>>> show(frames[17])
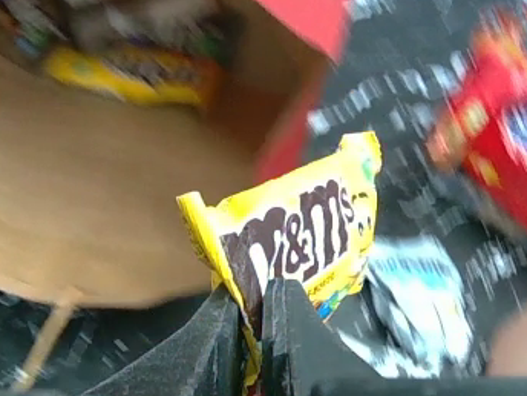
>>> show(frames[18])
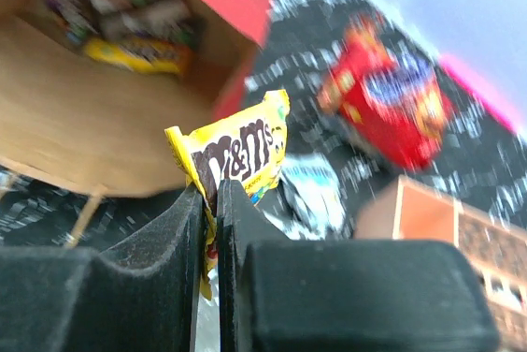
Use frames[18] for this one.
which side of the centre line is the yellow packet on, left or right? left
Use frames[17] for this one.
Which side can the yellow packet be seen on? left
